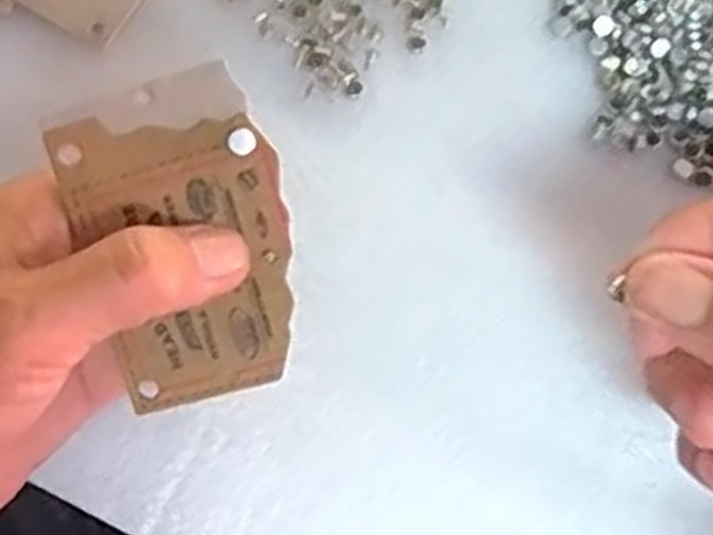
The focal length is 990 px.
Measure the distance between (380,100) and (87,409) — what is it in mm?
147

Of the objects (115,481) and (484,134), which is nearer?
(115,481)

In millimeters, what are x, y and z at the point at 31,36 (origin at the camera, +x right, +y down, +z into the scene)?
(-116, -84, 340)

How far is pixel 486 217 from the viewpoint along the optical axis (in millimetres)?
338

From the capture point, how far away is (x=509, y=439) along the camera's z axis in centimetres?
31.3

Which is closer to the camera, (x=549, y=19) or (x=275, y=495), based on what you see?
(x=275, y=495)

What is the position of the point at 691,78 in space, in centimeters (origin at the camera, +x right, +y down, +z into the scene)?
(11.1, -6.4, 35.8)

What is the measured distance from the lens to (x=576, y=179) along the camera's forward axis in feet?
1.130

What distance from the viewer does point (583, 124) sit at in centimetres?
35.1

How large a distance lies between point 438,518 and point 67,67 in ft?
0.645

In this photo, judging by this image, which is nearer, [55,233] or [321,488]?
[55,233]

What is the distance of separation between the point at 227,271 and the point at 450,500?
108 millimetres

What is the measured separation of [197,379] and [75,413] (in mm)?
49

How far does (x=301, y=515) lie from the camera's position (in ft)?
0.973

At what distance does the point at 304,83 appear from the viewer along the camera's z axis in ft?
1.133

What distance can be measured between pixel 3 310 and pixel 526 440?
6.62 inches

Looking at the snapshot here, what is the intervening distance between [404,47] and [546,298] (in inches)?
3.95

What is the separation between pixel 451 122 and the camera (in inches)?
13.69

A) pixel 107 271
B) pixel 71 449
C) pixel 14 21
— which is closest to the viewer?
pixel 107 271

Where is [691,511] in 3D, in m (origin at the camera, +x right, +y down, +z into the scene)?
(0.096, 0.072, 0.313)

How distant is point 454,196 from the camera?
339 millimetres

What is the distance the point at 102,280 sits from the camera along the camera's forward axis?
0.223 m

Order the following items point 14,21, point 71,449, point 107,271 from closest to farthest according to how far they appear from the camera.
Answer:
point 107,271, point 71,449, point 14,21
